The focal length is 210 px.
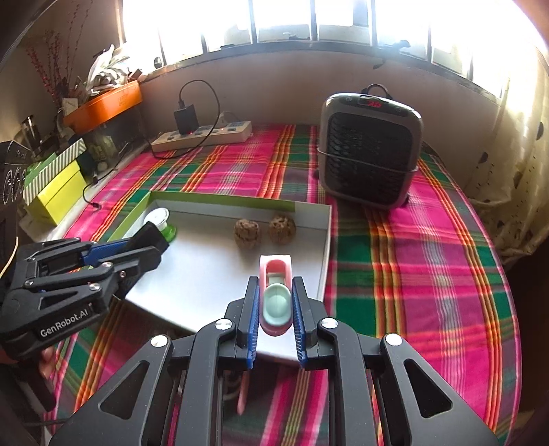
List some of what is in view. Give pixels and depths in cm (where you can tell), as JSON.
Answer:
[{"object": "orange tray", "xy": [103, 103]}, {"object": "plaid pink-and-green cloth", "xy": [412, 274], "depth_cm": 17.7}, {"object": "grey fan heater", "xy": [369, 151], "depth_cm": 19.6}, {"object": "spool", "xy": [161, 220], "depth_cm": 21.6}, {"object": "charger", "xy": [186, 119], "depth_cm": 41.1}]

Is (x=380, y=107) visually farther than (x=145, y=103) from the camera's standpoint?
No

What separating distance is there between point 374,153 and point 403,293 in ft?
0.47

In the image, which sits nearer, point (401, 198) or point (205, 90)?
point (401, 198)

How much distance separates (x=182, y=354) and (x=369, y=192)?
0.774ft

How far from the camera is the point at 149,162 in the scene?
1.380ft

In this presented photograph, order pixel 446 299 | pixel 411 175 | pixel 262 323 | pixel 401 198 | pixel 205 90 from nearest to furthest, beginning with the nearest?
pixel 262 323 → pixel 446 299 → pixel 411 175 → pixel 401 198 → pixel 205 90

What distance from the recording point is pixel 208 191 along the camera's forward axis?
29.8 centimetres

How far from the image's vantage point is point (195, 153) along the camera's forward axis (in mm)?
408

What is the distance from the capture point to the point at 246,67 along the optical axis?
0.39m

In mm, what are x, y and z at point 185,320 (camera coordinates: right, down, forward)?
(-79, 82, 167)

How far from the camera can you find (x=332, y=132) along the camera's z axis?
0.21 meters

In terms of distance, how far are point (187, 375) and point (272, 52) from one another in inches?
21.50

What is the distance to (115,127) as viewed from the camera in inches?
16.76

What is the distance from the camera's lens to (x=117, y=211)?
11.69 inches

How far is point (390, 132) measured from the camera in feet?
0.56

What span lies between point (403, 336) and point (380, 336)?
23 millimetres

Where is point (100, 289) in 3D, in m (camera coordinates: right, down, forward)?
(-0.091, 0.031, 0.081)
